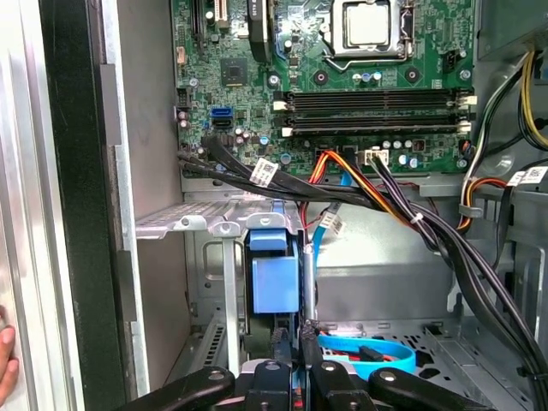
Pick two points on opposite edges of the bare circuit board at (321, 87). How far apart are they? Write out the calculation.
Real size ≈ 24.1 cm
Opposite edges: (177, 87), (471, 87)
Size in the image = 471 − 177 = 294 px
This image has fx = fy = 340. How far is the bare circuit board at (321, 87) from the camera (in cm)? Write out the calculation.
Distance from the camera = focal length × real size / size in the image = 340 × 24.1 / 294 = 27.9 cm
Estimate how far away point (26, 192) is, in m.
0.32
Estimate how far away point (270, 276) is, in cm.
15.6
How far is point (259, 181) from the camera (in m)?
0.22
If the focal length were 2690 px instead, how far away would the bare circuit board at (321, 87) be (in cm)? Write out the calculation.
Distance from the camera = focal length × real size / size in the image = 2690 × 24.1 / 294 = 220.5 cm
